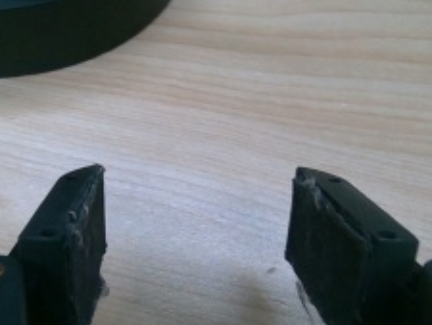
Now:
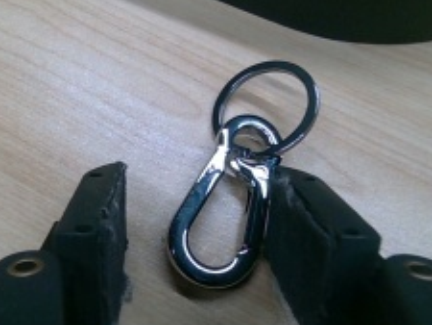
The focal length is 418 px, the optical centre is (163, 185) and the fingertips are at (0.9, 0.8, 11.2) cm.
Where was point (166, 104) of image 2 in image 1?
out of view
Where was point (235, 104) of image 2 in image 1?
out of view
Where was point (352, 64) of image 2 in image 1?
[11, 95]
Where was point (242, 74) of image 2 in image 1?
out of view
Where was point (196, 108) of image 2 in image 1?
out of view
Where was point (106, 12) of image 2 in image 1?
out of view
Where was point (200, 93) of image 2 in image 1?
out of view
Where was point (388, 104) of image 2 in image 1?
[37, 123]
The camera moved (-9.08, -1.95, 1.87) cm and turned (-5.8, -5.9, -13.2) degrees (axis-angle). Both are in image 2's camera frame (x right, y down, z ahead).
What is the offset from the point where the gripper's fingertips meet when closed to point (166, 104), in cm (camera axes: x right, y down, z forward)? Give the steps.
In image 1: out of view, so can't triangulate
Depth: about 12.7 cm
Right of the camera = (x - centre x) * depth / focal length = (166 - 163) * 12.7 / 418 = 0.1 cm
Down from the camera = (y - centre y) * depth / focal length = (104 - 185) * 12.7 / 418 = -2.5 cm
From the fingertips = (right, down, depth) - fingertips = (0.1, -2.5, 12.7) - (0.9, 0.8, 11.2) = (-0.8, -3.3, 1.5) cm
Between the fingers? no
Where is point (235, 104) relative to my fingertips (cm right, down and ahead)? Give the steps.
In image 1: out of view, so can't triangulate
Depth: about 12.7 cm
Right of the camera = (x - centre x) * depth / focal length = (235 - 163) * 12.7 / 418 = 2.2 cm
Down from the camera = (y - centre y) * depth / focal length = (104 - 185) * 12.7 / 418 = -2.5 cm
From the fingertips = (right, down, depth) - fingertips = (2.2, -2.5, 12.7) - (0.9, 0.8, 11.2) = (1.3, -3.3, 1.5) cm
Between the fingers? no
